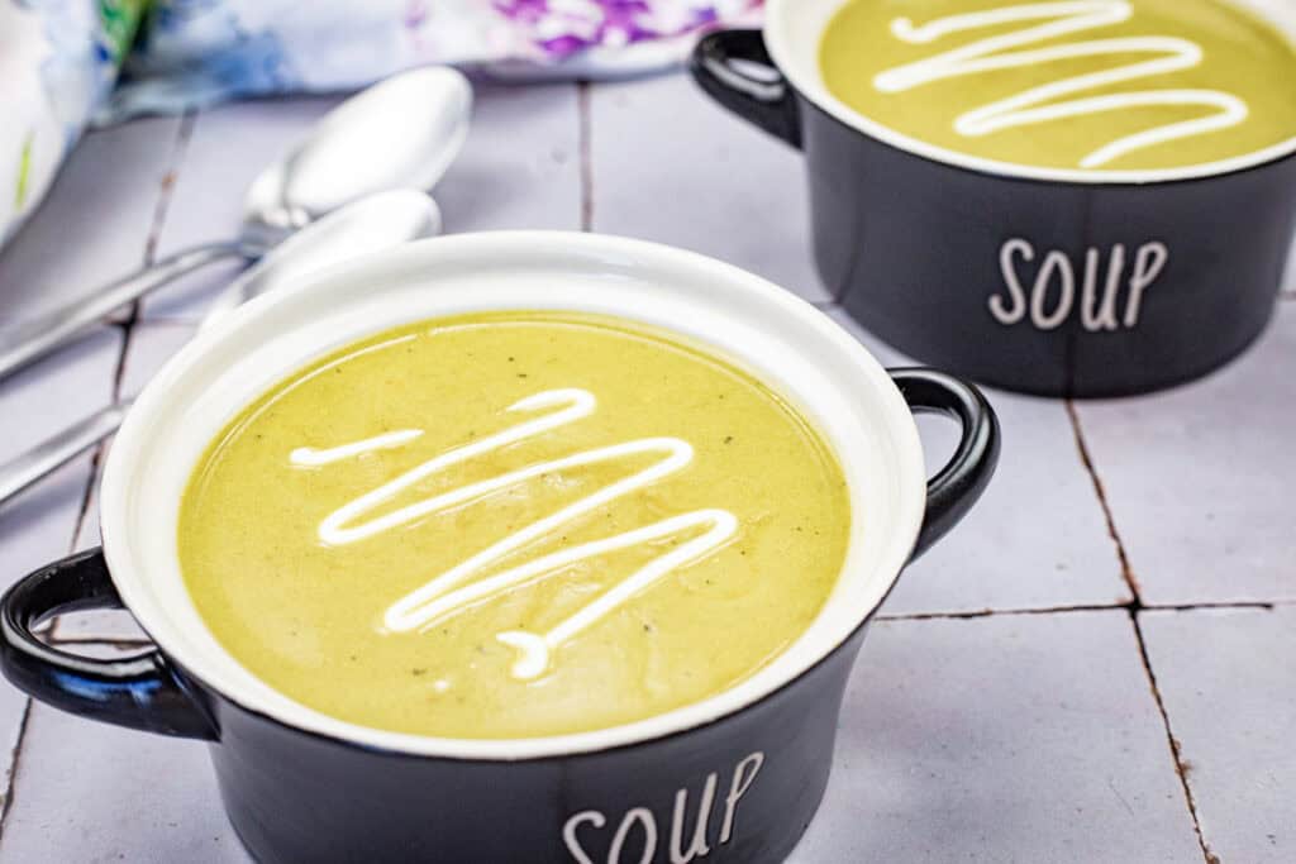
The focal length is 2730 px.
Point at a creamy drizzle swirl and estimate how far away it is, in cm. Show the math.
Pixel: (476, 591)
Edge pixels: (320, 525), (737, 521)
Size in pixels = √((737 - 320)² + (525 - 521)²) = 417 px
Physical size ≈ 6.2 cm
Depth = focal length × physical size / size in pixels = 2730 × 6.2 / 417 = 40.6 cm
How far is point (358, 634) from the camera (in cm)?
39.1
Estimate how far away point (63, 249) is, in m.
0.556
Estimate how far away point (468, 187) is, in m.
0.573
